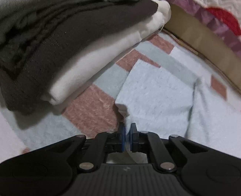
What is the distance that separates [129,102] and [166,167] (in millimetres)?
133

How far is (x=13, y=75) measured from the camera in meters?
0.090

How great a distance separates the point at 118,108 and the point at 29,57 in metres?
0.125

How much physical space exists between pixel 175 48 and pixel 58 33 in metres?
0.319

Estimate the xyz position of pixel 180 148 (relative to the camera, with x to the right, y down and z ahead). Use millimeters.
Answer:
(35, 30, 73)

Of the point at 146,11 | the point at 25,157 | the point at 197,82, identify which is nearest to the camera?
the point at 25,157

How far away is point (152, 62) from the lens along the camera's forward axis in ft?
0.887

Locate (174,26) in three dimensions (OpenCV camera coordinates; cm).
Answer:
(17.2, -22.7, 37.8)

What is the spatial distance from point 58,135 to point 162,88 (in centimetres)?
18.0

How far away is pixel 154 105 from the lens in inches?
7.86

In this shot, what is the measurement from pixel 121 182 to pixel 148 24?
29.7 centimetres

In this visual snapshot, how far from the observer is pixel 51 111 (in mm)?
160

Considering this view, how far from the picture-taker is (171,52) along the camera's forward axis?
1.047ft

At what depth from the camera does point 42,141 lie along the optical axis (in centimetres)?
13.7

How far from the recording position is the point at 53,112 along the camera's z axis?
6.31 inches

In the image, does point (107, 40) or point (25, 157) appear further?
point (107, 40)

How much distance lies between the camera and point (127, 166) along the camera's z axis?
0.065 metres

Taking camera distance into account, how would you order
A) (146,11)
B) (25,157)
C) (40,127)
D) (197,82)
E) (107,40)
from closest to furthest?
(25,157) → (40,127) → (107,40) → (146,11) → (197,82)

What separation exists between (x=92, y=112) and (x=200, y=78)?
0.247 m

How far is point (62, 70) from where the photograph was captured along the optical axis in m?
0.134

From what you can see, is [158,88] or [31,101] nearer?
[31,101]

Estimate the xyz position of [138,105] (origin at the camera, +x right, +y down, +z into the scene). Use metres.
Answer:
(0.025, 0.010, 0.191)

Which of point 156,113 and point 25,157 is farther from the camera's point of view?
point 156,113
